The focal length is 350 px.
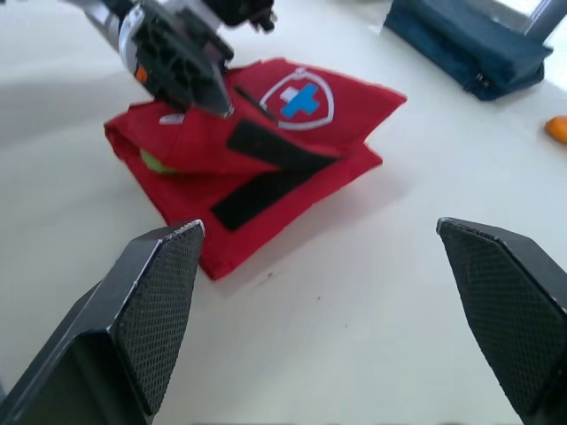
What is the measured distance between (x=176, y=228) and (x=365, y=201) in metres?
0.234

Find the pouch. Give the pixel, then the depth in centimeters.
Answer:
(301, 101), 27.8 centimeters

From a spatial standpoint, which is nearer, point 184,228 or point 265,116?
point 184,228

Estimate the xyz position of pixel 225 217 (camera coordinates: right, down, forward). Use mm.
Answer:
(-42, 3, 239)

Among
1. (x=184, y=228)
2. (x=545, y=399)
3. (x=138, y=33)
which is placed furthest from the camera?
(x=138, y=33)

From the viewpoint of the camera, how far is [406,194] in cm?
31.7

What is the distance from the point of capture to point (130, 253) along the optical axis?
0.073 meters

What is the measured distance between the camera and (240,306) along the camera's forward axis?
0.722 feet

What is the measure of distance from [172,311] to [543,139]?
0.531 meters

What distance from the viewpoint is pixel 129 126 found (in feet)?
0.830

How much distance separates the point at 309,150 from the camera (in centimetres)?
24.9

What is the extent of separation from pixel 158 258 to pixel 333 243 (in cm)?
20.5

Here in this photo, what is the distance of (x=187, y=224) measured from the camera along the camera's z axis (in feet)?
0.319

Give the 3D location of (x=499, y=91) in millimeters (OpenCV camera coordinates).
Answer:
(288, -164, 463)

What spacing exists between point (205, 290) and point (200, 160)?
0.285 feet

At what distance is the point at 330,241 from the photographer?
0.873 ft

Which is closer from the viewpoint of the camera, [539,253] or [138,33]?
[539,253]

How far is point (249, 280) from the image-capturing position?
0.764 feet
